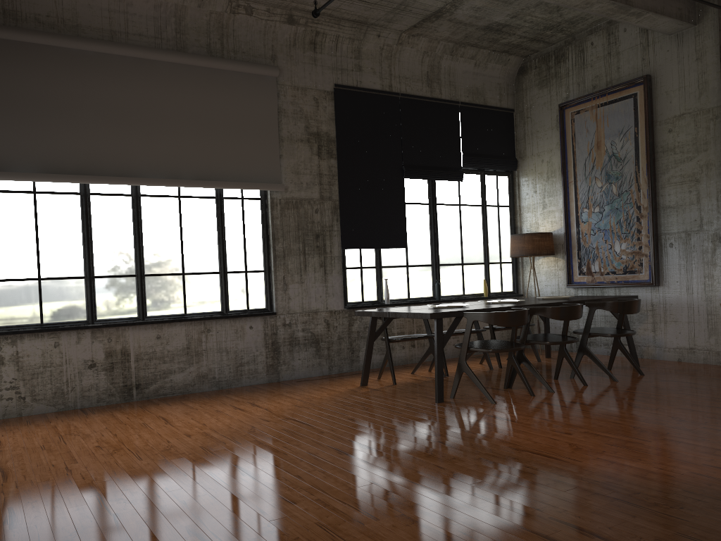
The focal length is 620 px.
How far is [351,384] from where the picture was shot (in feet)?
27.7

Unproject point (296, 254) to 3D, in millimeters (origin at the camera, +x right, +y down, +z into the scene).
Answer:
(-943, -527, 9139)

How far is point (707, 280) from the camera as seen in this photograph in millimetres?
8641

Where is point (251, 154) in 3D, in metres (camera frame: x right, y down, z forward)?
(-1.54, -1.91, 8.75)

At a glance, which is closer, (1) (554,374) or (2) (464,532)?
(2) (464,532)

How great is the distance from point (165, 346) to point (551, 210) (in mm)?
6845

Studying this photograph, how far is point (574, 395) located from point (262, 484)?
4.03 m

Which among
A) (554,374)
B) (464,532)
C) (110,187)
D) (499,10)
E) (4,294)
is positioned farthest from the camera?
(499,10)

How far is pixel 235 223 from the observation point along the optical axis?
877 cm

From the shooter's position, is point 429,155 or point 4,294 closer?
point 4,294

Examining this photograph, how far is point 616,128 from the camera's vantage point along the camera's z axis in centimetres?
968

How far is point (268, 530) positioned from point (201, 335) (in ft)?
17.0

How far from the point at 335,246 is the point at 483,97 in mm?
4096

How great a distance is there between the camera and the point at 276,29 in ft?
29.4

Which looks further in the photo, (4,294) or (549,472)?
(4,294)

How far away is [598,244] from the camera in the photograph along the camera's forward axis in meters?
10.1

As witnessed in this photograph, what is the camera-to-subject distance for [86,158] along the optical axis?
25.0 ft

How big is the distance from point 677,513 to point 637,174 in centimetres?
704

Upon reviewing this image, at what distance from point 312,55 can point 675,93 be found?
208 inches

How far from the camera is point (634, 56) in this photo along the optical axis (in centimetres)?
942

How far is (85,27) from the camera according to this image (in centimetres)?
768

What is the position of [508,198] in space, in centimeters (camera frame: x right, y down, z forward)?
(272, -170, 1152)

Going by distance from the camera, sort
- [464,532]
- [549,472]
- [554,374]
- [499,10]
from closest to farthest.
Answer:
[464,532] < [549,472] < [554,374] < [499,10]
